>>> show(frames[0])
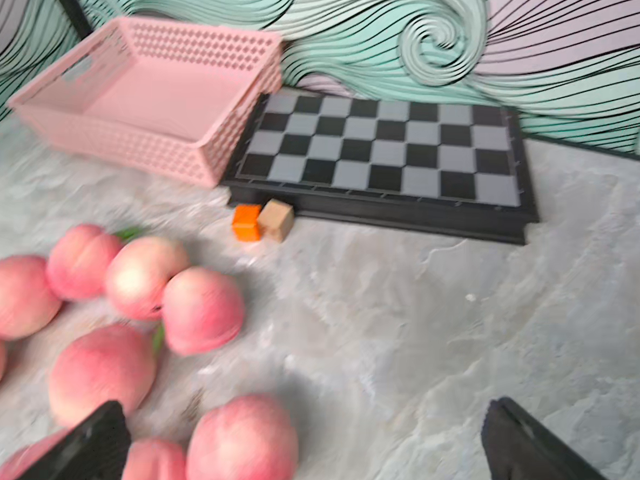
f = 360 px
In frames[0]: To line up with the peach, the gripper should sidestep left.
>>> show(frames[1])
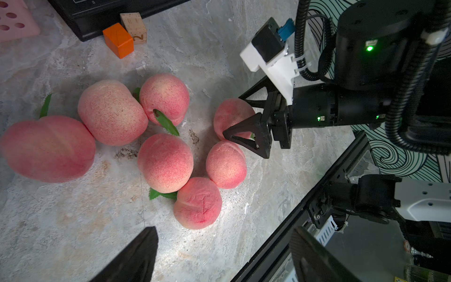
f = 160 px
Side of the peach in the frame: left.
